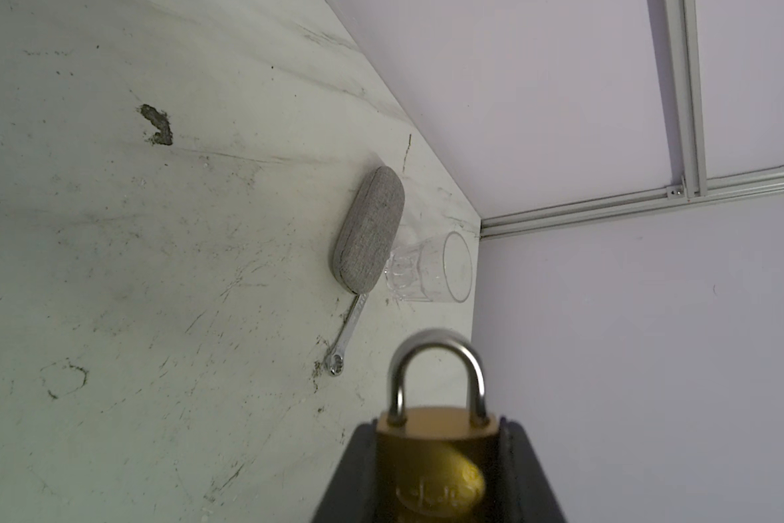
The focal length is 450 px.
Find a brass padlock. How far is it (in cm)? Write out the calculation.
Location: (436, 445)
Opposite edges: (377, 443), (497, 443)
Size in the image = 497 - 377 = 120 px
Physical size ≈ 2.2 cm
Distance = focal length × physical size / size in the image = 450 × 2.2 / 120 = 8.3 cm
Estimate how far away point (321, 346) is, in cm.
45.5
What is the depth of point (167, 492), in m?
0.31
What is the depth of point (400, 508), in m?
0.07
